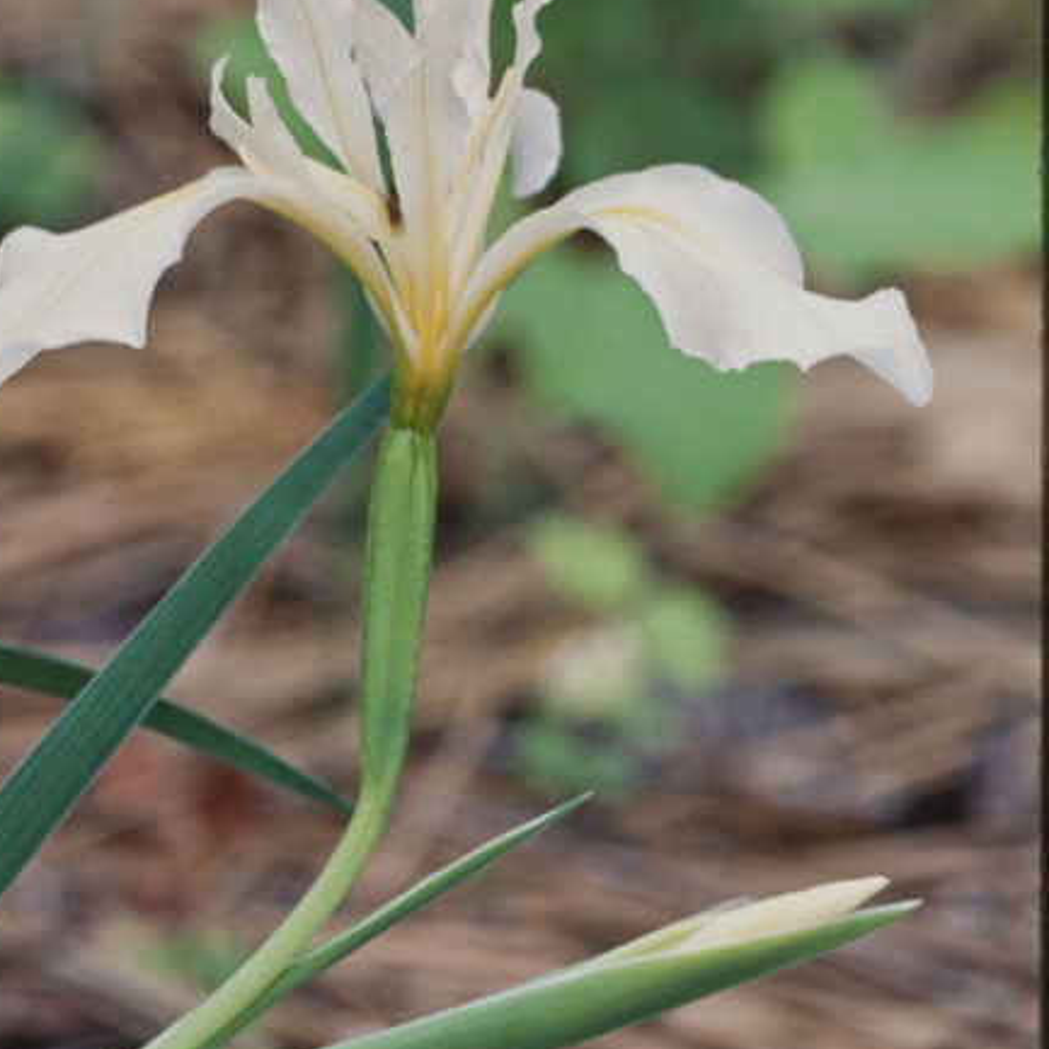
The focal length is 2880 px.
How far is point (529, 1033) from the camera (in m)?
0.23
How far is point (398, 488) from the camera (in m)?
0.25
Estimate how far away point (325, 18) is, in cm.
25.4
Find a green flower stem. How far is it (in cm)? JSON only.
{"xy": [270, 958], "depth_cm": 23.4}
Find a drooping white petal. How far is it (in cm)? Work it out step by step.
Location: (718, 274)
Endpoints: (529, 216), (926, 357)
Size in pixels = √((926 − 529)² + (357 − 216)²) = 421 px
Actual size ≈ 3.5 cm
Depth = focal length × actual size / size in pixels = 2880 × 3.5 / 421 = 23.9 cm
